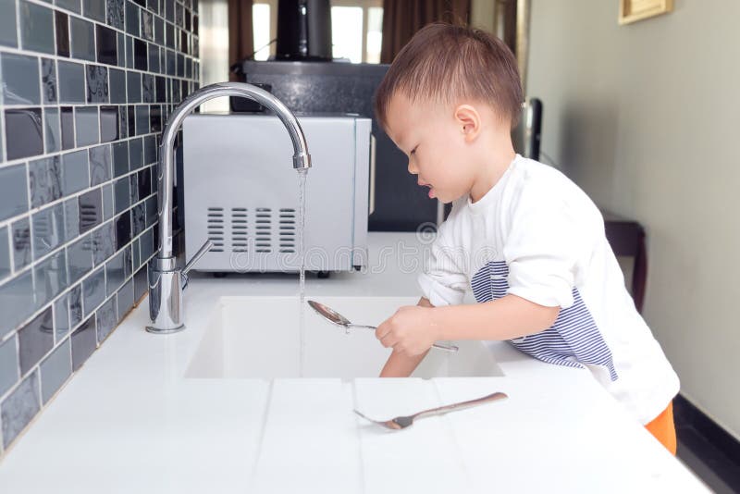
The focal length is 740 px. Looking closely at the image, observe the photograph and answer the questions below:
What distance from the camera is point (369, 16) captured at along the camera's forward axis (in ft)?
19.5

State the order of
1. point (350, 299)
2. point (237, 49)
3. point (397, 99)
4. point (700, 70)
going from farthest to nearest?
point (237, 49), point (700, 70), point (350, 299), point (397, 99)

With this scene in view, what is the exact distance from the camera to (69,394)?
2.53 ft

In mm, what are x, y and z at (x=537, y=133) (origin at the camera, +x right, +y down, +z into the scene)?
(741, -500, 3260)

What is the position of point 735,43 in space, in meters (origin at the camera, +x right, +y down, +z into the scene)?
(0.95, -0.53, 1.91)

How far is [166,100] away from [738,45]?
4.77 ft

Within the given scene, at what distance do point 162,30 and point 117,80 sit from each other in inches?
13.5

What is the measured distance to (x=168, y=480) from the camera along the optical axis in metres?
0.59

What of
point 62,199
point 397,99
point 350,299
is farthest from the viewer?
point 350,299

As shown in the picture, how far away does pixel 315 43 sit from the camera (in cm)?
182

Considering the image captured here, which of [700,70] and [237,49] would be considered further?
[237,49]

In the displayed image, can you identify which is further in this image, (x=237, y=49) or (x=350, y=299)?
(x=237, y=49)

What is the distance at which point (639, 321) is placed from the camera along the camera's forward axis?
1.00 m

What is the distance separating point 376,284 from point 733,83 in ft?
4.01

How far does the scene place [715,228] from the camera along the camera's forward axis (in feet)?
6.61

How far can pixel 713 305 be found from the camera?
6.65 ft

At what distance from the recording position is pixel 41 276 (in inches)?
27.9

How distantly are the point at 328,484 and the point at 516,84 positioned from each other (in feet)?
1.89

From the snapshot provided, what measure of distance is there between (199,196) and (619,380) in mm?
705

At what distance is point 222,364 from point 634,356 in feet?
2.03

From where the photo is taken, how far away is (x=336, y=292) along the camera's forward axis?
1253 millimetres

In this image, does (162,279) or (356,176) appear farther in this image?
(356,176)

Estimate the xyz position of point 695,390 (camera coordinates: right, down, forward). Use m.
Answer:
(0.95, 0.42, 2.16)
